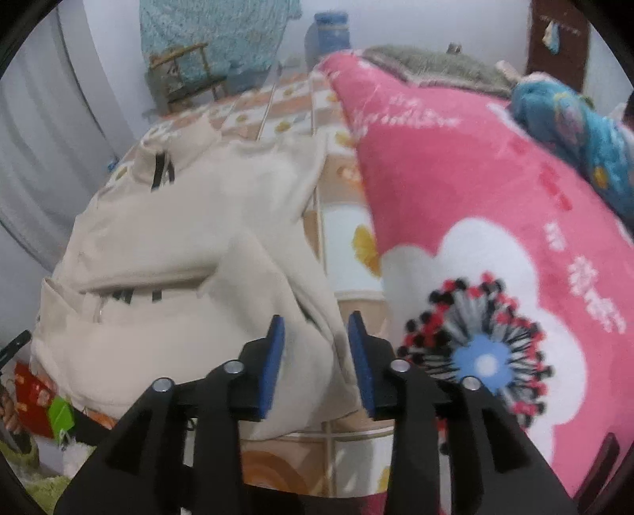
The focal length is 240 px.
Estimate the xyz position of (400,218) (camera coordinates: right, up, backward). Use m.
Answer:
(0.080, 0.041, -0.214)

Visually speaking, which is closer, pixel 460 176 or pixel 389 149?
pixel 460 176

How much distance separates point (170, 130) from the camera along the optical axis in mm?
505

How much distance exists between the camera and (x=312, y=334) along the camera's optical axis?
14.4cm

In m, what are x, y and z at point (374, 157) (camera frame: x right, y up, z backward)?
(0.075, 0.129, -0.276)

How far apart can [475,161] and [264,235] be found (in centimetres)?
26.0

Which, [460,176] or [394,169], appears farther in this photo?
[394,169]

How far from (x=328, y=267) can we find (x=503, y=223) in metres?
0.171

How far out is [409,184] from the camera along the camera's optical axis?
226 mm

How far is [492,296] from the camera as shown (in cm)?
14.3

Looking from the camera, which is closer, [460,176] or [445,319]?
[445,319]

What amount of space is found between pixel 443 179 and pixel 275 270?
7.41 inches

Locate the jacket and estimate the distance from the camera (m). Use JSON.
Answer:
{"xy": [178, 245], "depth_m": 0.225}

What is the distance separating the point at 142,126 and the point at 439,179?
7.050 ft

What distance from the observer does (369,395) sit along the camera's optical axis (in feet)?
0.230

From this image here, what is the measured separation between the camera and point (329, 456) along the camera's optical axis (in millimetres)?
119

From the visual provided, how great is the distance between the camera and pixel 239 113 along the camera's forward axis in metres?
0.472

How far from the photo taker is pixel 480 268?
15.6cm

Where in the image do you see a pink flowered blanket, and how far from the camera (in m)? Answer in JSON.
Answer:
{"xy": [475, 206], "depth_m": 0.188}
